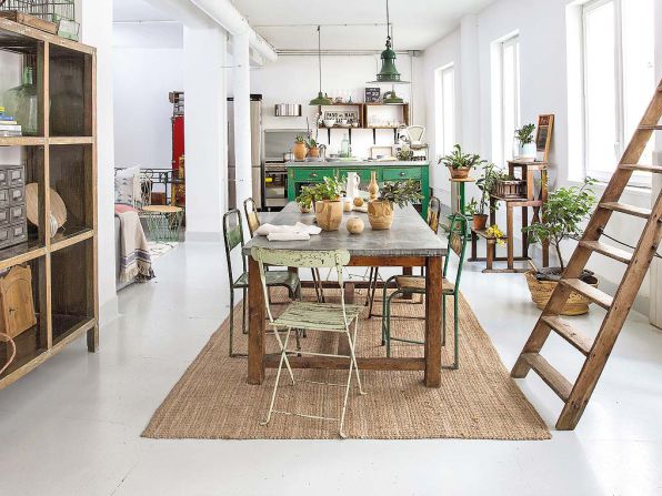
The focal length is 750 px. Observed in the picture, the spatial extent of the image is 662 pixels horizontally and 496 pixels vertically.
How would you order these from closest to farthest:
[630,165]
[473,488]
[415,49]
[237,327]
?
[473,488] → [630,165] → [237,327] → [415,49]

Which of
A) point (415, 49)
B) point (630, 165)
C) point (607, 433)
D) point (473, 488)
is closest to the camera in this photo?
point (473, 488)

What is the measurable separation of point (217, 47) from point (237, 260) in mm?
3409

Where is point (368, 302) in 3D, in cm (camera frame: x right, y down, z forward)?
(32, 47, 642)

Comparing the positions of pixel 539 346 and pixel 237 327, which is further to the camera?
pixel 237 327

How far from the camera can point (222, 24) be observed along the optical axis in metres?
10.0

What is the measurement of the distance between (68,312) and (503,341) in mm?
3072

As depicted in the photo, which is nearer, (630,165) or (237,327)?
(630,165)

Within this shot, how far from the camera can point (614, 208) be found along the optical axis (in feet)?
13.9

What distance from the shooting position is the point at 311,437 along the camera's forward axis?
3618 millimetres

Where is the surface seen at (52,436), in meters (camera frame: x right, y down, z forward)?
(-1.37, 0.93, 3.63)

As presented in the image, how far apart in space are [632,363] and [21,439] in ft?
12.0

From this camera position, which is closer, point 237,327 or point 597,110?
point 237,327

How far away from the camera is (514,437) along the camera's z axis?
3.62m

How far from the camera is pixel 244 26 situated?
11.1 metres

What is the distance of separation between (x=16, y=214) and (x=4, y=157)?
74cm

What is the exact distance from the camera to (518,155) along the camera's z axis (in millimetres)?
8431

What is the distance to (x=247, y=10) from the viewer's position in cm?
1142

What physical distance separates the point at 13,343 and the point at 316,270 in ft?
9.14

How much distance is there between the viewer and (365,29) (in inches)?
530

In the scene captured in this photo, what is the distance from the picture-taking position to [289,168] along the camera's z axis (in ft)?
43.2

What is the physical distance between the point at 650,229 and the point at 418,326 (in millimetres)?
2348

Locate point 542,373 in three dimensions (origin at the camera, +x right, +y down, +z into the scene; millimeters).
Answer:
(1168, 694, 4174)
